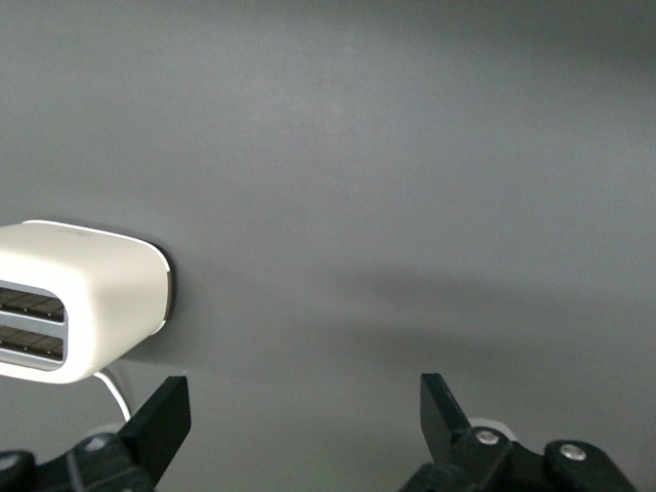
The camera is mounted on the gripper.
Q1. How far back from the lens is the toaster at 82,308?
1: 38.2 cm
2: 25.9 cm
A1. 1

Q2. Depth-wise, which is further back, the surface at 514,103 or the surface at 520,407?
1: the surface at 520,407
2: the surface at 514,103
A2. 1

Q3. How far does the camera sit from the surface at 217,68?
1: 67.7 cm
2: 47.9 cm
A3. 2

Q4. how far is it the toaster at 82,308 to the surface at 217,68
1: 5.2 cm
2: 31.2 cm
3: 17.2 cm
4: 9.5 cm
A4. 2

